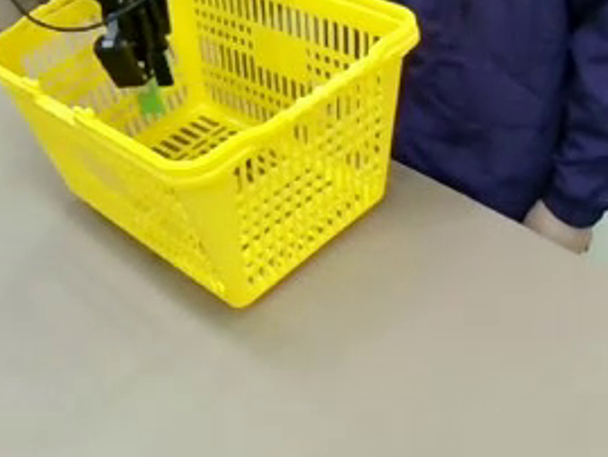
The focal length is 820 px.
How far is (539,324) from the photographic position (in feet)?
2.119

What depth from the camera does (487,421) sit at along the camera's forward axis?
586mm

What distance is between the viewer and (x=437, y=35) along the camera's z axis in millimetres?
723

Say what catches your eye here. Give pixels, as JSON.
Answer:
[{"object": "basket", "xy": [204, 134]}]

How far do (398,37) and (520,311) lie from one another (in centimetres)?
24.1

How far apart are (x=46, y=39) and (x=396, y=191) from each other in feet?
1.230

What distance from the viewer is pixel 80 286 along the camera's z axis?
2.467 ft

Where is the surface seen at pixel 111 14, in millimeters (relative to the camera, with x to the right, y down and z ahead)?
(-158, -181, 661)

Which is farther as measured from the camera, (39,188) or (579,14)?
(39,188)

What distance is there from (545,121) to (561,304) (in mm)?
183

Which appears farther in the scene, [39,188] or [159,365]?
[39,188]

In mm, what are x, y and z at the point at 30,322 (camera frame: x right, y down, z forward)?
(-252, 84, 725)

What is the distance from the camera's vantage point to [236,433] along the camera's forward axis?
1.992 ft

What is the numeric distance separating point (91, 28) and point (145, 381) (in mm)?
373

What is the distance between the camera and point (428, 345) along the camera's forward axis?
64.6cm

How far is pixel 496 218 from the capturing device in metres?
0.739

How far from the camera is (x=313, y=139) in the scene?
62.2 centimetres
